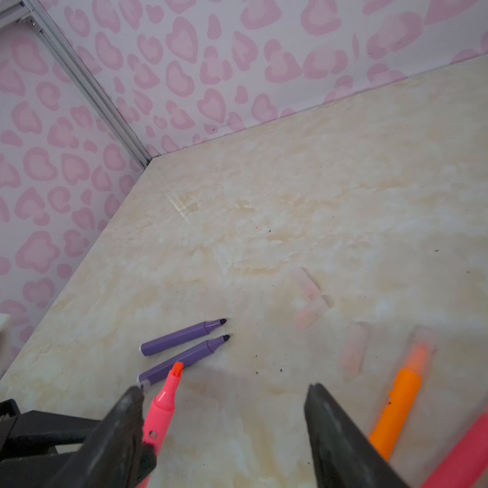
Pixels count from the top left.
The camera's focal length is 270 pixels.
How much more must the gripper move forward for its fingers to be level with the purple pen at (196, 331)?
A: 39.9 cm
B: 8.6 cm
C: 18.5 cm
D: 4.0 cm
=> C: 18.5 cm
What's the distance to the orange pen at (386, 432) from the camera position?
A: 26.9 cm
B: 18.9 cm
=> B: 18.9 cm
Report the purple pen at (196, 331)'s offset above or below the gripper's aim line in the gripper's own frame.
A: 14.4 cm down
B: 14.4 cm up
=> A: 14.4 cm down
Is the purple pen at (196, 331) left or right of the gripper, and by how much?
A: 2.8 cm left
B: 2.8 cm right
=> A: 2.8 cm left
